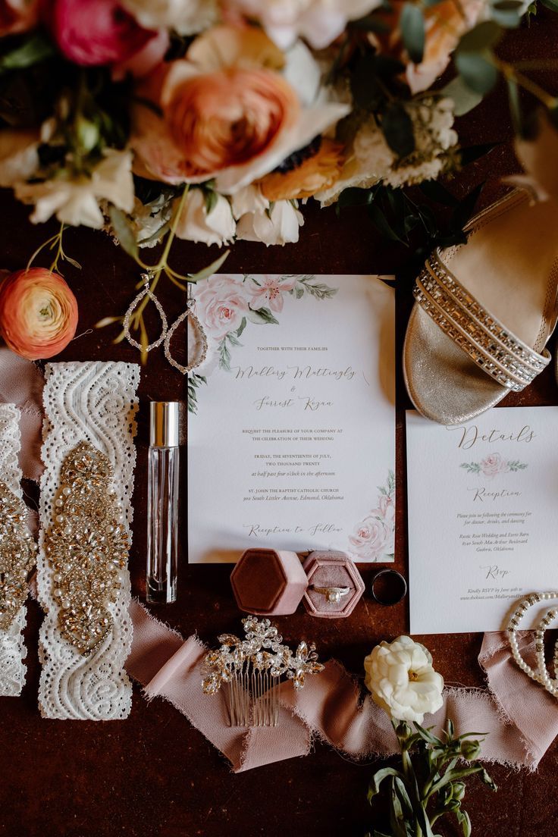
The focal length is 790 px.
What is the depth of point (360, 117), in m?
0.366
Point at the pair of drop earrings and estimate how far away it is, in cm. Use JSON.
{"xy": [166, 328], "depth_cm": 48.6}
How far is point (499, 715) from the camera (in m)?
0.500
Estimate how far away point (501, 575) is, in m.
0.504
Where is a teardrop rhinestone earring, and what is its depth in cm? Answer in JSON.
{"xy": [200, 332], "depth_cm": 48.5}
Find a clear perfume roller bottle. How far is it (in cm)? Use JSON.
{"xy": [162, 501], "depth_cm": 48.1}
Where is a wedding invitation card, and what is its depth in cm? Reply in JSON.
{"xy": [293, 418], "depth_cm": 49.2}
